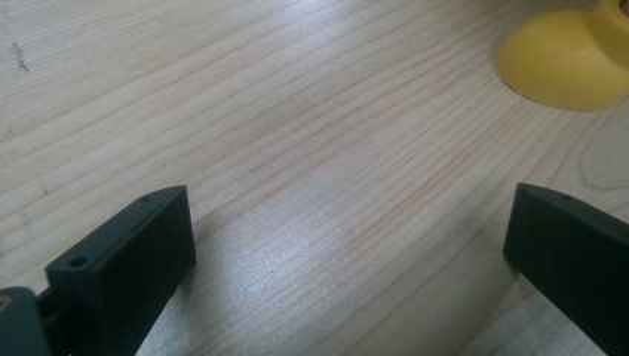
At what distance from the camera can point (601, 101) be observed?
4.52 inches

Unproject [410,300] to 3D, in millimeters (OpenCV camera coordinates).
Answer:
(28, 35, 91)

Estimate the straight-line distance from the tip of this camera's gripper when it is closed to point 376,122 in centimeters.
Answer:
3.0

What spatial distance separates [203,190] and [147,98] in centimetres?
4.6

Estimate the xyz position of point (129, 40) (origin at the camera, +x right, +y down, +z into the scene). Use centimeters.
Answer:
(-7.8, -5.8, 13.5)

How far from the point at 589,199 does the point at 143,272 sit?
133 mm

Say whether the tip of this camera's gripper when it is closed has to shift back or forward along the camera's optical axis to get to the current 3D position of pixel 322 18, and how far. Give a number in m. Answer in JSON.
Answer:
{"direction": "forward", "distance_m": 0.029}

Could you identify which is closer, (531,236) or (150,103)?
(531,236)

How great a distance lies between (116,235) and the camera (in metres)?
0.061

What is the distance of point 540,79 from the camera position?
4.62 inches

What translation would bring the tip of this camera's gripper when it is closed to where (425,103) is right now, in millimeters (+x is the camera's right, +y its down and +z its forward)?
(32, -35, 10)

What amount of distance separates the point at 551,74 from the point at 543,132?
2.1cm

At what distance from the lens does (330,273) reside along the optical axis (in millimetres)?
95

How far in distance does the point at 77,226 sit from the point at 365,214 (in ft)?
0.296

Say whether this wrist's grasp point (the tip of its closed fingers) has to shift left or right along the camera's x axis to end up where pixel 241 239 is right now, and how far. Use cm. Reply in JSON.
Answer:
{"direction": "left", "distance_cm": 3.3}

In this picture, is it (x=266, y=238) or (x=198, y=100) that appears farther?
(x=198, y=100)

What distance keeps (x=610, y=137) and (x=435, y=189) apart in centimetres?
7.1

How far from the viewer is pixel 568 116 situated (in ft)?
0.395

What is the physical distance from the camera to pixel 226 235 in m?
0.099

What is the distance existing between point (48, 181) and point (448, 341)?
13.4 centimetres

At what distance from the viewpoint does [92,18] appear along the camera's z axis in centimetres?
14.1

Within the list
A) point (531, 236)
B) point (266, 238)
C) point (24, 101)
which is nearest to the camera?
point (531, 236)

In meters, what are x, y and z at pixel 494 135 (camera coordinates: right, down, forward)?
(0.066, -0.015, 0.116)

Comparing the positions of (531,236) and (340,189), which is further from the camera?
(340,189)

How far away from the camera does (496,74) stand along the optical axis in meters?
0.129

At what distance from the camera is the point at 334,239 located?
0.325ft

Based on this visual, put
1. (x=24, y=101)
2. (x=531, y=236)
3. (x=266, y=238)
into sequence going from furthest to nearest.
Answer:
(x=24, y=101), (x=266, y=238), (x=531, y=236)
